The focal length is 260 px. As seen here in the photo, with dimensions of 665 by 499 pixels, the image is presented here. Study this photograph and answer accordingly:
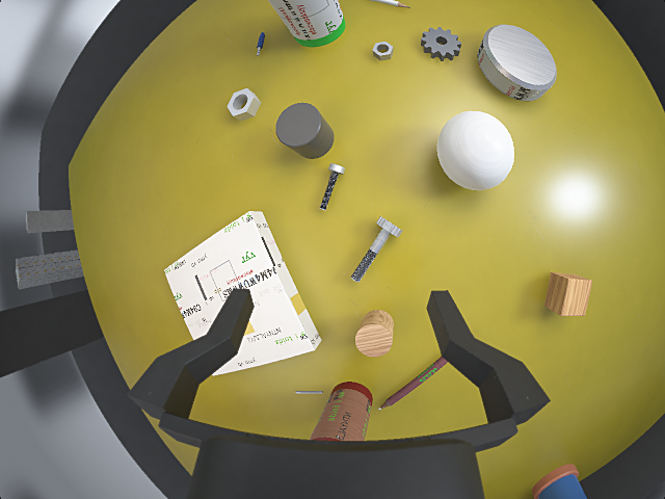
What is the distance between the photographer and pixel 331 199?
0.247 meters

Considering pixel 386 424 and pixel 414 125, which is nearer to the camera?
pixel 414 125

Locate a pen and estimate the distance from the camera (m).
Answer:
(415, 383), 0.234 m

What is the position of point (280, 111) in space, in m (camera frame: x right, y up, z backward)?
(-0.058, 0.151, -0.252)

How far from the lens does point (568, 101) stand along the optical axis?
16.7 centimetres

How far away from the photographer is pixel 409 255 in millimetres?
234

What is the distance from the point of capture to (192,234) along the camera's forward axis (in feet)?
0.973

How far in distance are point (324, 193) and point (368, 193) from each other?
43mm

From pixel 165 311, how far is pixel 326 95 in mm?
367

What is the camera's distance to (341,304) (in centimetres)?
25.5

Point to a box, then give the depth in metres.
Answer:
[244, 267], 0.249 metres

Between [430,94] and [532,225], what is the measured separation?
16.4cm

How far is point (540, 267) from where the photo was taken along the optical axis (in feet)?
0.655

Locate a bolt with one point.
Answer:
(375, 247)

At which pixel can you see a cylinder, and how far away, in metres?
(375, 334), 0.210 metres

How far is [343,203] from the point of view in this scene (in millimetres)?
245

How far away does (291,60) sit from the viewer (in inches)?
9.56

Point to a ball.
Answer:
(475, 150)

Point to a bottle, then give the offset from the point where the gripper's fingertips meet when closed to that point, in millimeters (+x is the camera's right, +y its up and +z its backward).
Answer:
(345,414), offset (9, -131, -98)

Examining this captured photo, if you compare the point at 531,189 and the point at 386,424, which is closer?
the point at 531,189

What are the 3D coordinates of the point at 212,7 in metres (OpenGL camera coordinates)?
(-0.203, 0.408, -0.264)

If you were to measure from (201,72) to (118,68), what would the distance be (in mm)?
2531

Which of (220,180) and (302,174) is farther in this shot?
(220,180)
